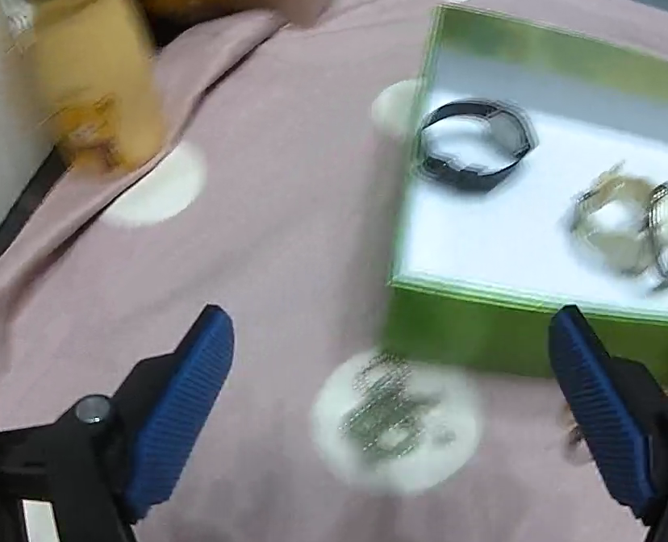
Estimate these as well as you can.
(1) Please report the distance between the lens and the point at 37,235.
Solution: About 0.237 metres from the camera.
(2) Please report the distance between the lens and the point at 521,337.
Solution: About 0.186 metres from the camera.
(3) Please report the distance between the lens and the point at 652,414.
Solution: About 0.071 metres from the camera.
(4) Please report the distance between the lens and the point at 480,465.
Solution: About 0.203 metres from the camera.
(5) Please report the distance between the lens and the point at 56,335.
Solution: About 0.226 metres from the camera.
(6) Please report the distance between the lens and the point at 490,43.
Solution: About 0.283 metres from the camera.
